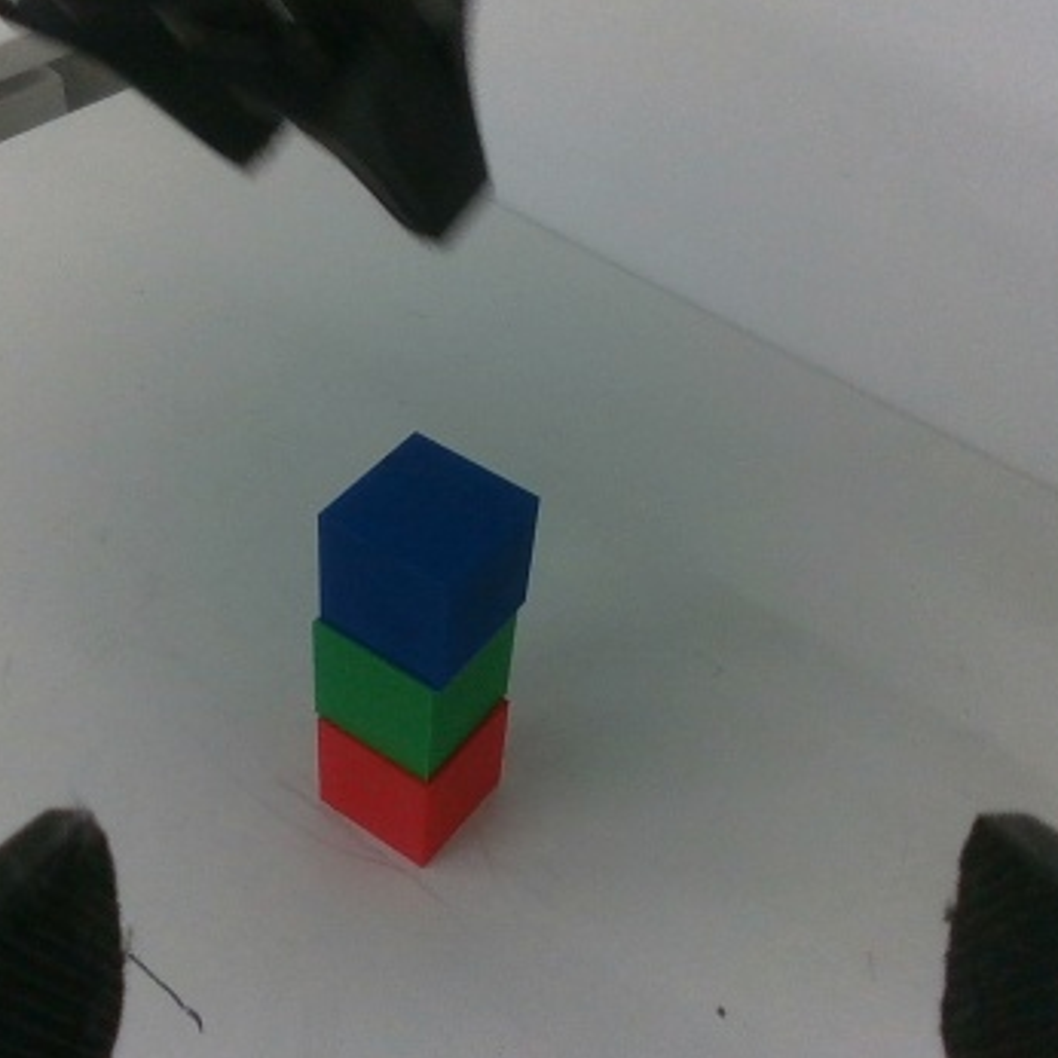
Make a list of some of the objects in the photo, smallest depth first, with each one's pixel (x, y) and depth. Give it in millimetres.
1. blue cube: [429, 551]; 420 mm
2. green cube: [417, 726]; 459 mm
3. red cube: [411, 814]; 493 mm

